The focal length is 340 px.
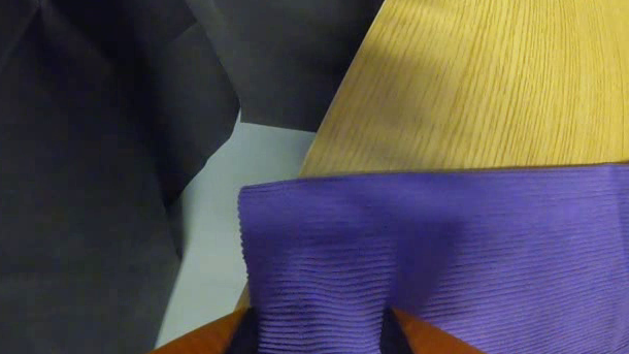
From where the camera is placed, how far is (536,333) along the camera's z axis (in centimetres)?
11.8

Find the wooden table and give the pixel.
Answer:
[500,58]

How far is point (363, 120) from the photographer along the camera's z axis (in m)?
0.132

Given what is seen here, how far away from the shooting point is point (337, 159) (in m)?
0.129

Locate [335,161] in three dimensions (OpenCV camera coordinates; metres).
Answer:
(0.008, -0.007, 0.129)

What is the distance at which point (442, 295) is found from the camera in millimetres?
125

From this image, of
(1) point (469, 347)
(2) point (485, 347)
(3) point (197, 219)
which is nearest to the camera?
(1) point (469, 347)

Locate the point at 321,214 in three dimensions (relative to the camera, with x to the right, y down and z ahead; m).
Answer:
(0.003, 0.016, 0.127)

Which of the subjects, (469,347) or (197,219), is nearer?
(469,347)

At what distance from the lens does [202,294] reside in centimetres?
78.3

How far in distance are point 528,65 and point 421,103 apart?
0.240 feet

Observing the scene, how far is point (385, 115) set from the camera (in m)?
0.132

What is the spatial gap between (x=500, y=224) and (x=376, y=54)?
102mm

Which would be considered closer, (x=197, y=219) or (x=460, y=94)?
(x=460, y=94)

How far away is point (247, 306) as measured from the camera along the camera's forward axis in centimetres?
12.3

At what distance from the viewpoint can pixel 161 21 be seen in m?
0.469

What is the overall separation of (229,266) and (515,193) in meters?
0.786
